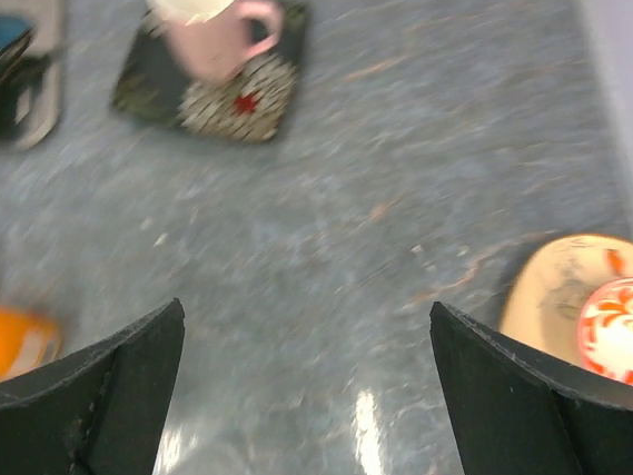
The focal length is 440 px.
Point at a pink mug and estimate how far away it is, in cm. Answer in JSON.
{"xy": [206, 17], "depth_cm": 38.2}
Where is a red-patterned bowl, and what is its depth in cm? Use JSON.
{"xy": [623, 323], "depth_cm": 39.3}
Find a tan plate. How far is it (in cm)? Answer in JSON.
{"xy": [566, 270], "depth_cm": 42.7}
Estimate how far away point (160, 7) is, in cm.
38.6
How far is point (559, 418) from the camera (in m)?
0.073
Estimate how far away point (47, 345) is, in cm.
40.5
